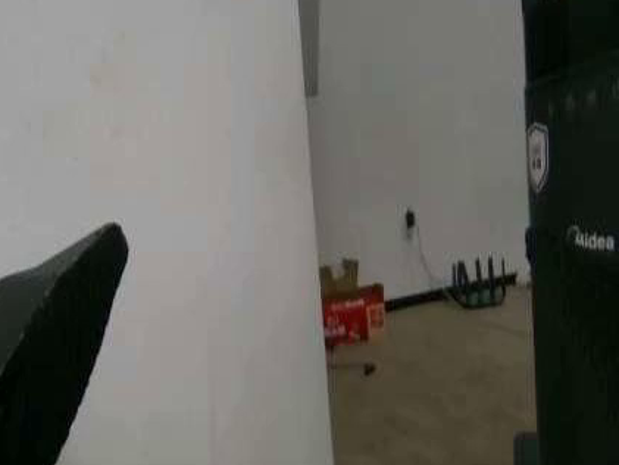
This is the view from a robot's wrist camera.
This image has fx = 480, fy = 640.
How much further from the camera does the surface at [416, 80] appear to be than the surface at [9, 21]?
207.7 cm.
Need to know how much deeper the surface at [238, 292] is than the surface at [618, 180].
Just about 12.5 cm.
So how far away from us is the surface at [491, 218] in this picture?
267.8 cm, roughly.
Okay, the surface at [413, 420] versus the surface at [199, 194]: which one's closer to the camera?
It looks like the surface at [199, 194] is nearer.
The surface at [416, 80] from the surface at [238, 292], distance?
It comes to 218.3 cm.
